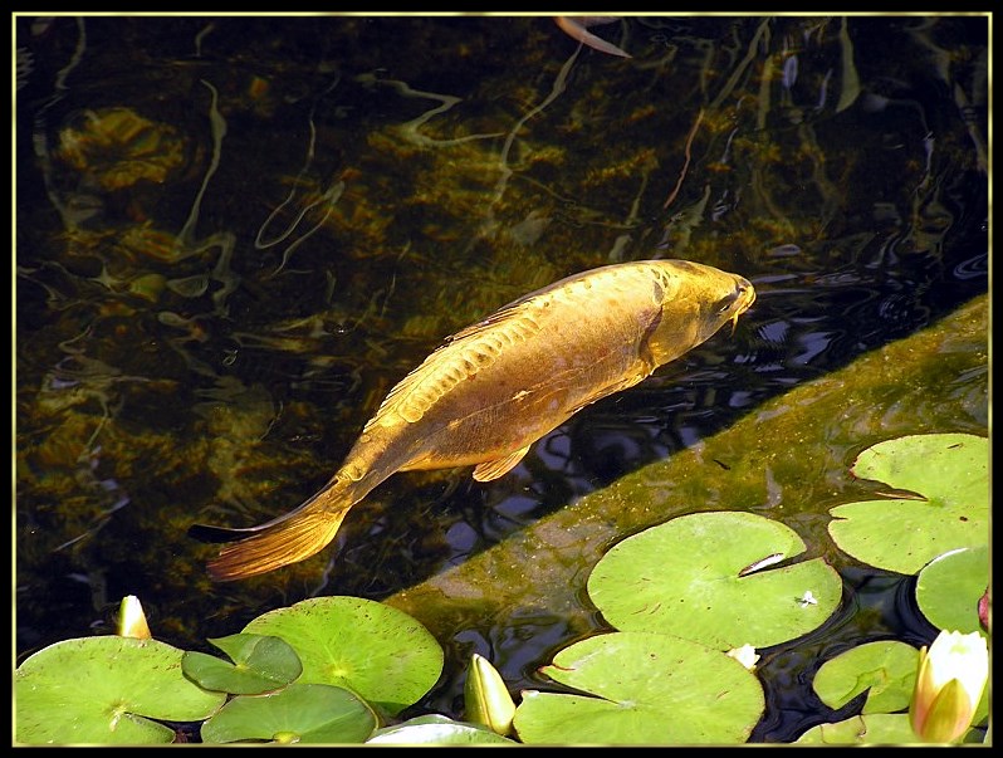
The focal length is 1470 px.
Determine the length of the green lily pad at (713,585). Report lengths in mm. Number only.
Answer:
182
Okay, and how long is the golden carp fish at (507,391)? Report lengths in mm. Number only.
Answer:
467
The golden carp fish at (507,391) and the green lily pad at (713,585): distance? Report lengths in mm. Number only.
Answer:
215
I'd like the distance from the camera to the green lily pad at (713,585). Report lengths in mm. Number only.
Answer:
1065
